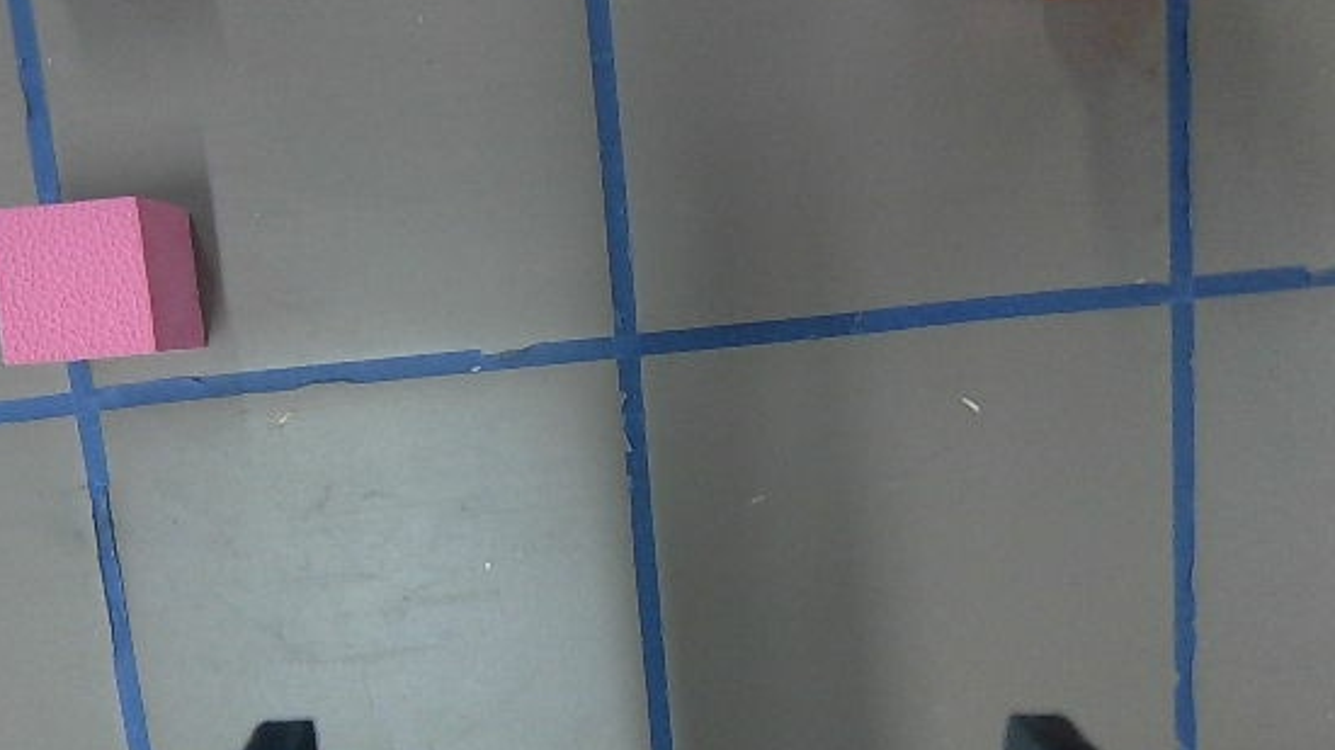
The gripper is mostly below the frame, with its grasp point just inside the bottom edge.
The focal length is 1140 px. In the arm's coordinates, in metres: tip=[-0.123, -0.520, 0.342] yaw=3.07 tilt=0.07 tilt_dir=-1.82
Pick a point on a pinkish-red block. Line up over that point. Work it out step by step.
Pinkish-red block: pixel (98, 273)
Going straight down, the gripper lands at: (612, 445)
Error right in the picture ≈ -0.196 m
Error up in the picture ≈ 0.076 m
Picture right, in the arm's axes = (cos(yaw), sin(yaw)) = (cos(3.07), sin(3.07)) = (-0.997, 0.072)
Picture up, in the arm's axes = (-sin(yaw), cos(yaw)) = (-0.072, -0.997)
Move = error right × picture right + error up × picture up = -0.196 × (-0.997, 0.072) + 0.076 × (-0.072, -0.997) = (0.190, -0.090) m
New position = tip + move = (-0.123, -0.520) + (0.190, -0.090) = (0.067, -0.610) m
Length of the move = √(0.190² + (-0.090)²) = 0.210 m
Already lined up (within 0.02 m)? 0.210 ≥ 0.02, so no
